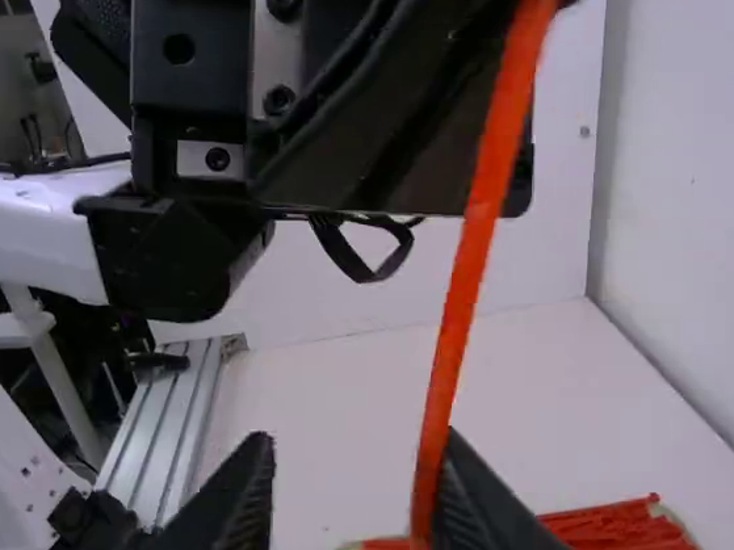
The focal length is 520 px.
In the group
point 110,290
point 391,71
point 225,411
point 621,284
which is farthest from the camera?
point 621,284

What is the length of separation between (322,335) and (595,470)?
18.75 inches

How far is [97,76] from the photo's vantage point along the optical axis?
0.199 meters

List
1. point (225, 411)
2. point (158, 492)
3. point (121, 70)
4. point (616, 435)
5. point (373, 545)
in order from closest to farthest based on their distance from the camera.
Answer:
1. point (121, 70)
2. point (373, 545)
3. point (158, 492)
4. point (616, 435)
5. point (225, 411)

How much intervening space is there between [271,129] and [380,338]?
821 millimetres

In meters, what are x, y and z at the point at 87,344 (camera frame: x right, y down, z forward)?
(-0.918, 0.228, 1.652)

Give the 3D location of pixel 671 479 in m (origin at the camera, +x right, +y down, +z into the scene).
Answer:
(0.350, 0.235, 0.603)

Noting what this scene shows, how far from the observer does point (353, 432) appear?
0.719 meters

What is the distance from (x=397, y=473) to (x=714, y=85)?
1.952 feet

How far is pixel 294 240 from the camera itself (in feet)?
2.727

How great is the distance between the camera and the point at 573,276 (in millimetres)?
925

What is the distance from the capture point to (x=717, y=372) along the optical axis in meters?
0.673

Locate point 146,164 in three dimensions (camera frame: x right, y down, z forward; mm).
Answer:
(-51, -26, 117)

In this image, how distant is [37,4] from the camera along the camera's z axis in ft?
2.115

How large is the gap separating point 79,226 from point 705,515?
0.658m

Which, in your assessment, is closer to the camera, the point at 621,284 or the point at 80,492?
the point at 80,492

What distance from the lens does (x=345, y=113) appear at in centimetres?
8.1

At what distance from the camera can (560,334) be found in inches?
33.90

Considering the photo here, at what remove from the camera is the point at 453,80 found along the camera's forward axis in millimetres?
75

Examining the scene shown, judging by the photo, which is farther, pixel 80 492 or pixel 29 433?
pixel 80 492

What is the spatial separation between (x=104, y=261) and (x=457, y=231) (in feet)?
2.273

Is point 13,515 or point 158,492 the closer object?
point 13,515

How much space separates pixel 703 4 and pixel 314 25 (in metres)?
0.691
